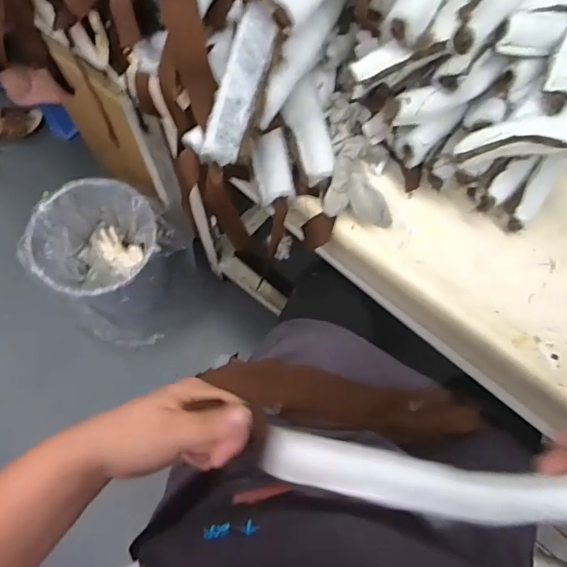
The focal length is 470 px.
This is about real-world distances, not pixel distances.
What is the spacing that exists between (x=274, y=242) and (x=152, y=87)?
190 millimetres

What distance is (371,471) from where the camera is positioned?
14.08 inches

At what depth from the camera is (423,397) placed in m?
0.658

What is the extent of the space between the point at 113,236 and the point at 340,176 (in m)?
0.856

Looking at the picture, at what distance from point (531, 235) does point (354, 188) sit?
0.646 feet

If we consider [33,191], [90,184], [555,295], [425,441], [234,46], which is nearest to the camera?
[234,46]

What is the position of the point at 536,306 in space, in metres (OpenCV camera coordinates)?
(0.257, 0.023, 0.476)

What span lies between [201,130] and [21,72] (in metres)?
1.030

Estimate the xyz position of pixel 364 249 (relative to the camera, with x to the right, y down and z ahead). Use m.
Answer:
(0.087, -0.036, 0.508)

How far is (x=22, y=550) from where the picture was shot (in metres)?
0.304

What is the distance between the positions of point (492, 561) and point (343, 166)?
453mm

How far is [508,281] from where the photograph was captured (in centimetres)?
49.0

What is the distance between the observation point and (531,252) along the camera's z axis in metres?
0.503

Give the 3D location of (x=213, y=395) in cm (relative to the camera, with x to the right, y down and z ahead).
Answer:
(-4.8, 7.7, 32.3)

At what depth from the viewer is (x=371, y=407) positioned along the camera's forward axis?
0.561m

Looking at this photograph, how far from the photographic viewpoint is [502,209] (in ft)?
1.593

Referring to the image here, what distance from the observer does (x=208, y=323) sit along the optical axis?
4.253 feet

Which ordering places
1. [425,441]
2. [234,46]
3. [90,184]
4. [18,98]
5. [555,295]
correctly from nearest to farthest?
1. [234,46]
2. [555,295]
3. [425,441]
4. [90,184]
5. [18,98]

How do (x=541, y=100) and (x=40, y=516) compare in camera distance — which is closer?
(x=40, y=516)

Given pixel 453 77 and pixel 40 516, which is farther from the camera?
pixel 453 77

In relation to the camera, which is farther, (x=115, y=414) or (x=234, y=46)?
(x=234, y=46)

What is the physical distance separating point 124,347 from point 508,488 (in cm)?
109.8

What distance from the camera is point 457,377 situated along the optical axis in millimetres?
631
